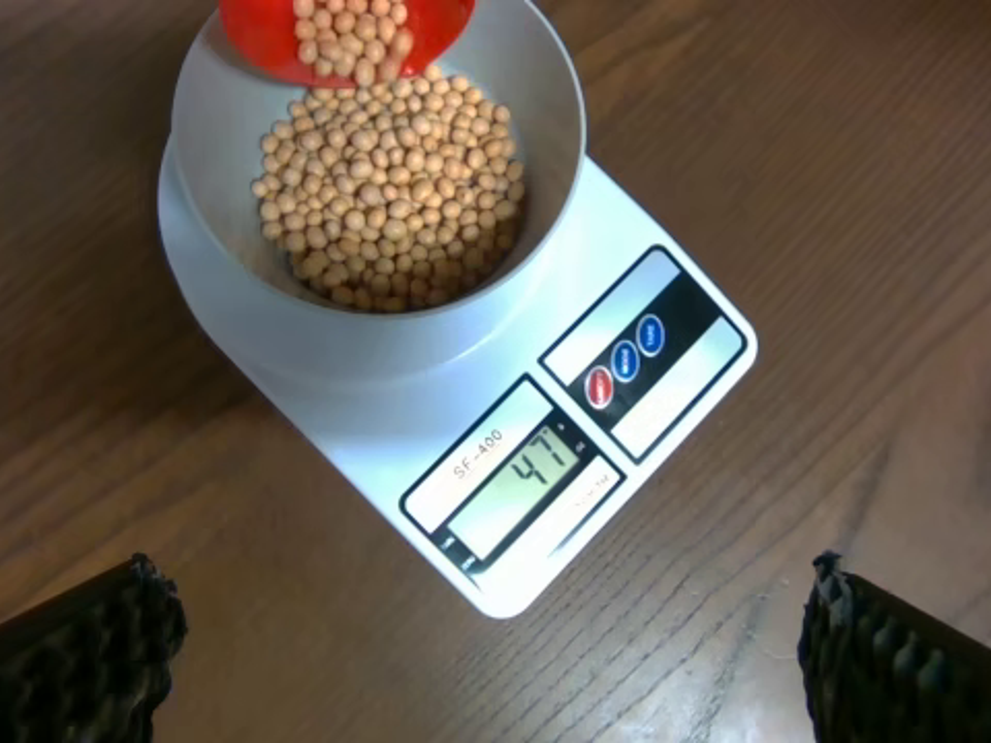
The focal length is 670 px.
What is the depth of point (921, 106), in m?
0.304
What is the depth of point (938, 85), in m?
0.307
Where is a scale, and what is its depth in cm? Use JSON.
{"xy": [498, 409], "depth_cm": 24.8}
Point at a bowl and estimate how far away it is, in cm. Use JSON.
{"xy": [292, 333], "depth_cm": 20.0}
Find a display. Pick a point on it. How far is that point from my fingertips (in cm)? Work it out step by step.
Where the fingertips would meet: pixel (489, 609), depth ≈ 9.5 cm
Display: pixel (539, 465), depth ≈ 24.9 cm
Ahead = object depth − fingertip depth = 24.9 − 9.5 = 15.4 cm
Right of the fingertips ≈ 1.7 cm
Down from the fingertips ≈ 0.1 cm
Distance = √(ahead² + right² + down²) = √(15.4² + 1.7² + 0.1²) = 15.5 cm
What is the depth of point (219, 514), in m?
0.255
